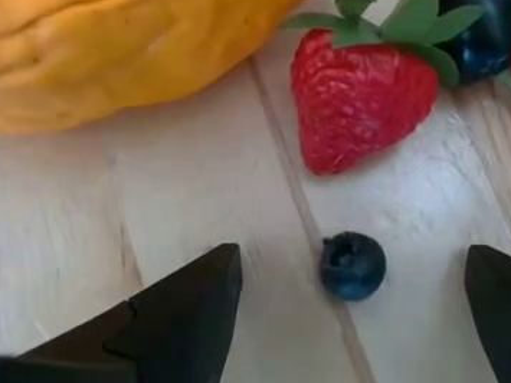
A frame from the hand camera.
**on the wrist cam picture how far up or down is the red toy strawberry at (369, 68) from where the fingers aim
Give it in cm. Positive means down.**
-4.5

**Check the distance from my fingertips to the small dark blue ball at (353, 262). Give it in cm.**
0.7

